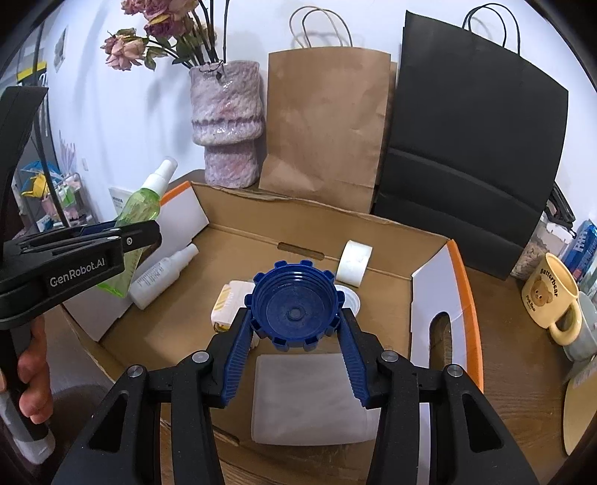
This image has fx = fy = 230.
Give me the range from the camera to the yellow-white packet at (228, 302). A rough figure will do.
7 in

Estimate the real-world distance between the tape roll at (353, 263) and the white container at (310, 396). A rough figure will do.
5 in

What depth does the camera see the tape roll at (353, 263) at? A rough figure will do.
8 in

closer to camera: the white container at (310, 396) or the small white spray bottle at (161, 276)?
The white container

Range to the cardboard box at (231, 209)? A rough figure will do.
11 in

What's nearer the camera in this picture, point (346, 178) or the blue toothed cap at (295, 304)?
The blue toothed cap at (295, 304)

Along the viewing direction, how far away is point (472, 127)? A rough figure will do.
7 in

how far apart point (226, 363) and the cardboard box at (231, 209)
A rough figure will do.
9 in

